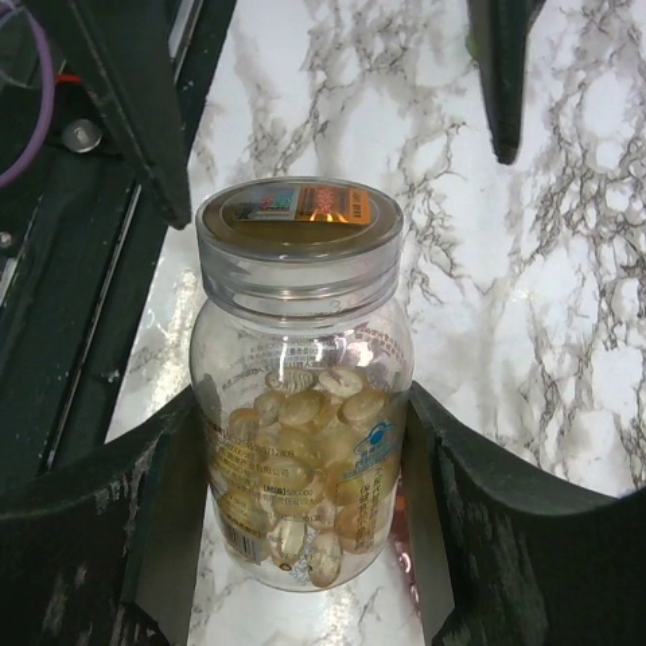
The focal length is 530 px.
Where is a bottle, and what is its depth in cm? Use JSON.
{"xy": [302, 355], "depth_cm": 9.9}
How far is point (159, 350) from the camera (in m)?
0.376
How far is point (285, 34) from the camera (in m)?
0.473
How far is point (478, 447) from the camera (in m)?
0.096
